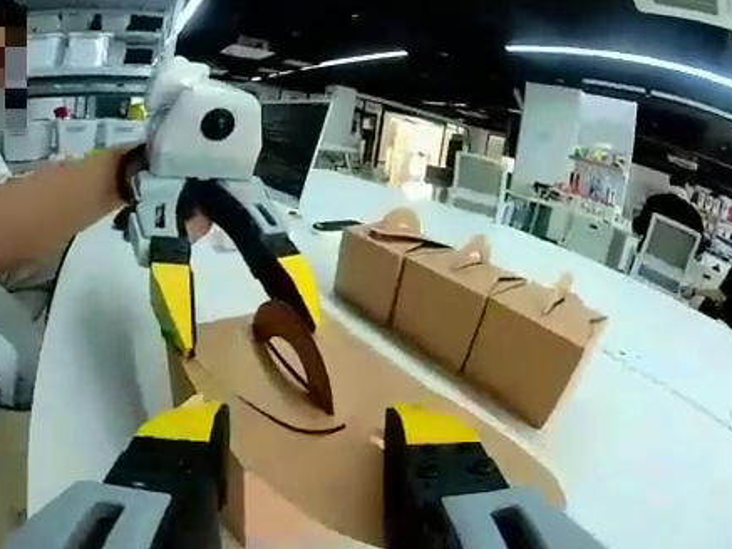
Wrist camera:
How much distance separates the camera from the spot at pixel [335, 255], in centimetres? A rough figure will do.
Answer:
56
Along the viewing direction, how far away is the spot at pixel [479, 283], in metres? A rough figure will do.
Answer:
0.30
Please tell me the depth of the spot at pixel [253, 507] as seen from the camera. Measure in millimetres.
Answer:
102
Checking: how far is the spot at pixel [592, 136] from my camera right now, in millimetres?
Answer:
3078
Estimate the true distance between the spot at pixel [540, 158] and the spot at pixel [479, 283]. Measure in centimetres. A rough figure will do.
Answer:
520
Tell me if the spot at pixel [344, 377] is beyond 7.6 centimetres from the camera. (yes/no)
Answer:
yes
